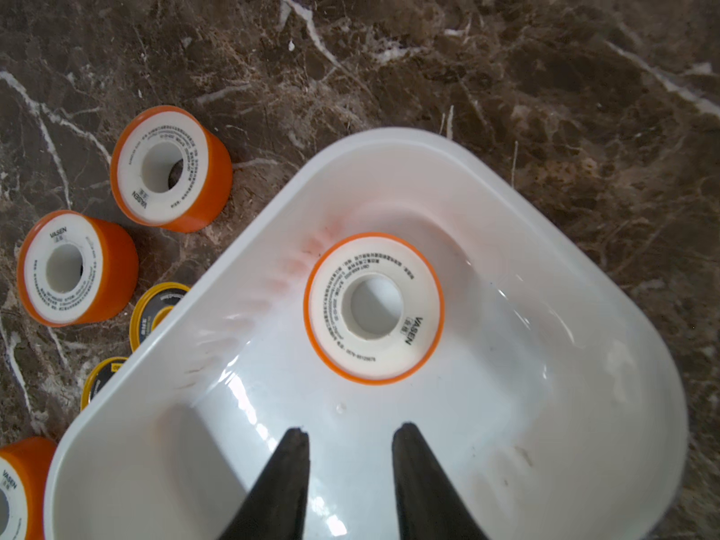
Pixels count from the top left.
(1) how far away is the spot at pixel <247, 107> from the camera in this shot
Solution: about 8.0 inches
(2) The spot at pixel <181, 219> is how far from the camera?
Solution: about 7.2 inches
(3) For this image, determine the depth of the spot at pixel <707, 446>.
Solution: about 5.9 inches
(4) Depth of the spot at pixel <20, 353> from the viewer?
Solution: about 8.8 inches
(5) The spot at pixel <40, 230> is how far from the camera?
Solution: about 7.8 inches
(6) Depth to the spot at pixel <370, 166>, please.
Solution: about 5.3 inches
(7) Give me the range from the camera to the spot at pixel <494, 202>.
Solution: about 4.5 inches
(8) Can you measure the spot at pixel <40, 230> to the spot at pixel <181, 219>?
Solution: about 4.3 inches
